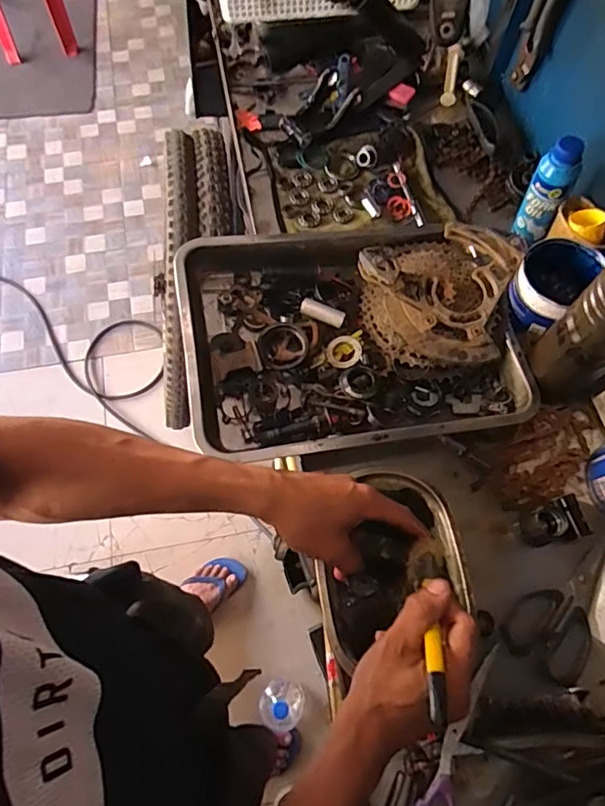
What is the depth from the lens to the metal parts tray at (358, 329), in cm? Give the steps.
Edges: (185, 382), (519, 342)
Real span across the line of sight ≈ 40.2 cm
Apparent span = √((519 - 185)² + (382 - 342)²) = 336 px
Focal length ≈ 530 px
Distance = focal length · real span / apparent span = 530 · 40.2 / 336 = 63.4 cm
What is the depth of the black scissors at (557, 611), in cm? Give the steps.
Edges: (596, 540), (569, 686)
Real span across the line of sight ≈ 16.0 cm
Apparent span = √((596 - 569)² + (686 - 540)²) = 148 px
Distance = focal length · real span / apparent span = 530 · 16.0 / 148 = 57.3 cm
